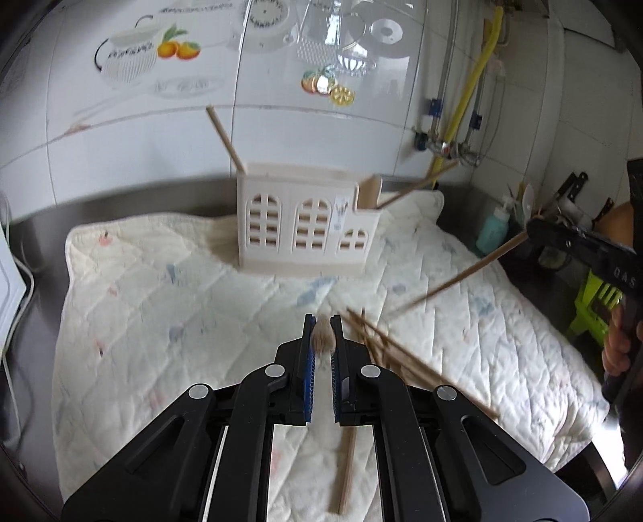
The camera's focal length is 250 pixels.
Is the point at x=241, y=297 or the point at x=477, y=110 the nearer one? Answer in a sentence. Comparing how far the point at x=241, y=297 and the point at x=477, y=110 are from the camera, the nearer is the point at x=241, y=297.
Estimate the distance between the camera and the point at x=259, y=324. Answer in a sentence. Relative to the camera, the point at x=259, y=324 sits at a depth of 27.2 centimeters.
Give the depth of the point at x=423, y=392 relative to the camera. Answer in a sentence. The estimated depth of the point at x=423, y=392 from the camera is 7.1 centimeters.
